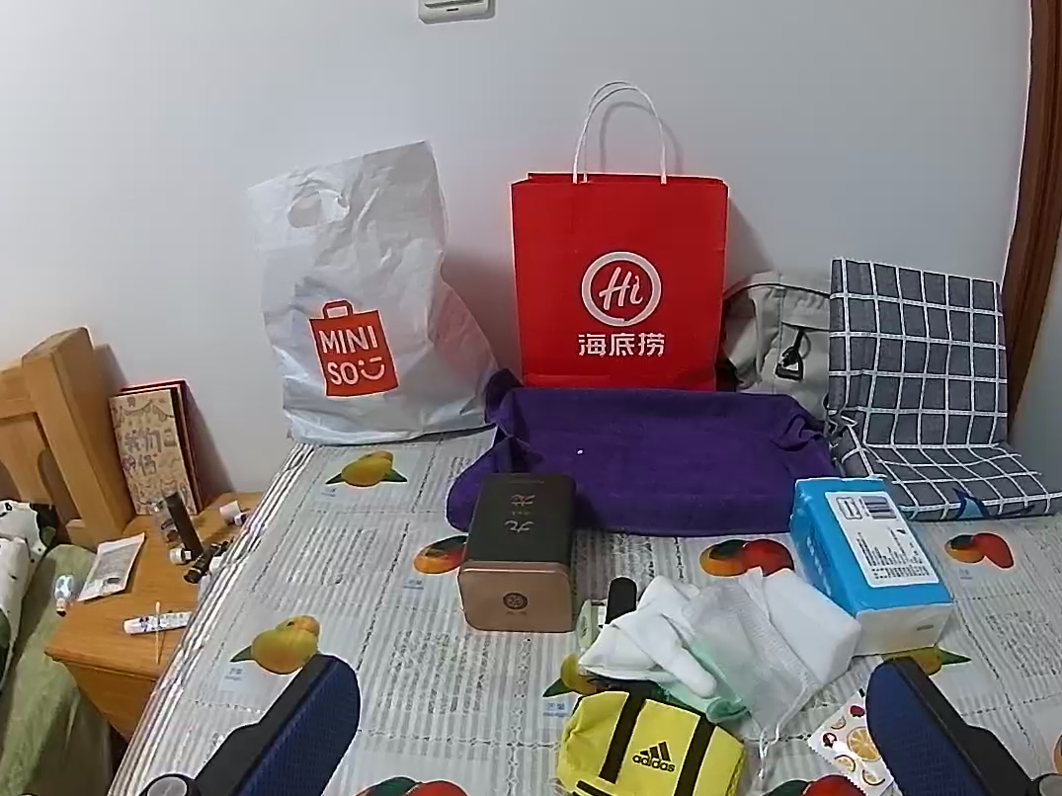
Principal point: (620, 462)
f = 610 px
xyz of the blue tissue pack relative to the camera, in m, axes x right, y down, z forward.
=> (0.194, 0.060, 0.426)
